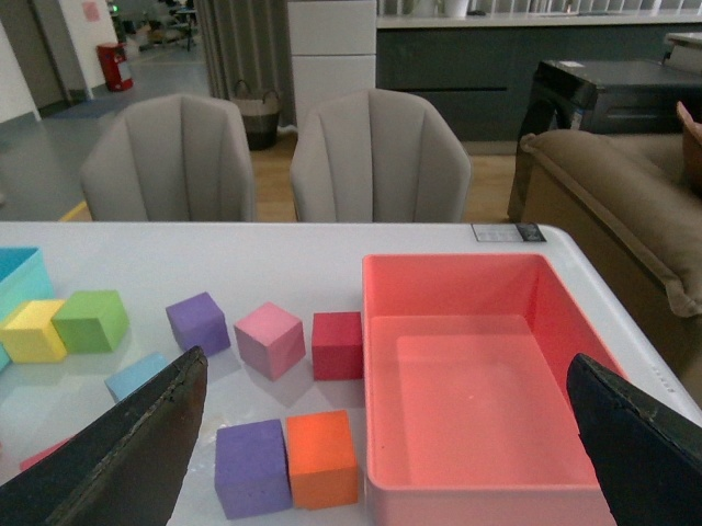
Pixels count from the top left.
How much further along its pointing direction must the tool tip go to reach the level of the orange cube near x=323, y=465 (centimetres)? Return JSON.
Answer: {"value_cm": 17.0}
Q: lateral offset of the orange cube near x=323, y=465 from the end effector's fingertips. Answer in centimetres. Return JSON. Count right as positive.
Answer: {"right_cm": -3.4}
